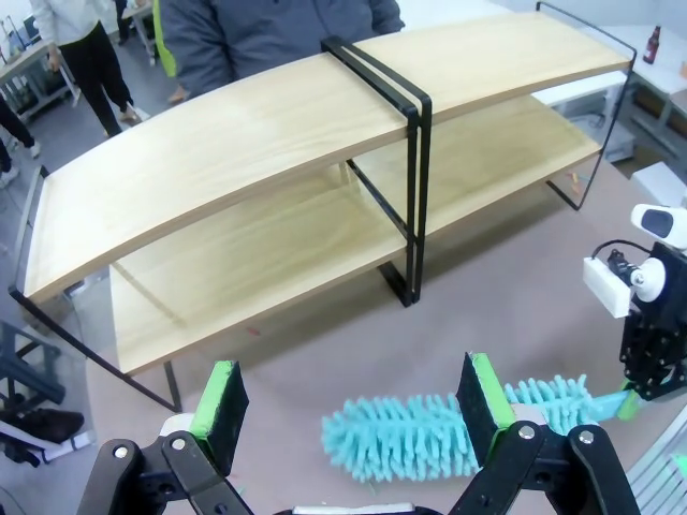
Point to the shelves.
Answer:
(269, 129)

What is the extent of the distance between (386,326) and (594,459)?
0.521 metres

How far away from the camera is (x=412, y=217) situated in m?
0.443

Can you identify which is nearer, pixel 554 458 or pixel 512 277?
pixel 554 458

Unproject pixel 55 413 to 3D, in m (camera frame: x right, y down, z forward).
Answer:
(-1.101, 0.575, 1.118)

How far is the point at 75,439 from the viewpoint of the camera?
1.153 meters

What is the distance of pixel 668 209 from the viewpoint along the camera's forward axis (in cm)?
25.2

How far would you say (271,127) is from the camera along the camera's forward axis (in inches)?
14.07

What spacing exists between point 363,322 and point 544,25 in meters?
0.557

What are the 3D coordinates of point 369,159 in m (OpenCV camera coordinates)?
(0.041, -0.159, 0.583)

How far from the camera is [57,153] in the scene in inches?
90.44

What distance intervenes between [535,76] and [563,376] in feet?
1.388

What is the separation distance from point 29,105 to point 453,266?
13.940 feet

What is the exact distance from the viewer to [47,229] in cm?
32.9

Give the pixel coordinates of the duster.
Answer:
(408, 435)

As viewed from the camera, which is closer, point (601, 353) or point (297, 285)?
point (297, 285)

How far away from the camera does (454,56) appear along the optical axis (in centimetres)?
40.8

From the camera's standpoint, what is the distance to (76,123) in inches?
98.75

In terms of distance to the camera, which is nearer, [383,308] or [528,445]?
[528,445]
